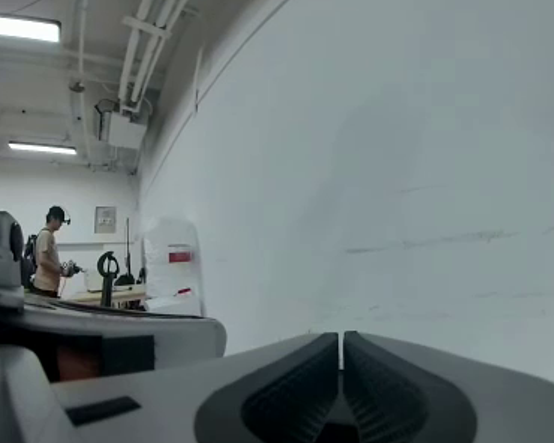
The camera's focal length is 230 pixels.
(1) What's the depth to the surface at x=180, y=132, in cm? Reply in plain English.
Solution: From where the picture was taken, the surface at x=180, y=132 is about 177.9 cm away.
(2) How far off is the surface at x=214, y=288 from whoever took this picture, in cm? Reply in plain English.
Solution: The distance from the camera to the surface at x=214, y=288 is 106.1 cm.
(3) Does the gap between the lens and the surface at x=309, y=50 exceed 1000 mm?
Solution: No
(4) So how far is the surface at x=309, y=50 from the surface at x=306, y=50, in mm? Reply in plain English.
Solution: Measured in 3D, the distance from the surface at x=309, y=50 to the surface at x=306, y=50 is 17 mm.
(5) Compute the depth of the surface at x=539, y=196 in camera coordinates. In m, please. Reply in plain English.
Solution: The surface at x=539, y=196 sits 0.182 m from the camera.
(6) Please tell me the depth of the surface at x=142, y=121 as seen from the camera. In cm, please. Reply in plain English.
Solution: Measured from the camera, the surface at x=142, y=121 is 280.2 cm away.
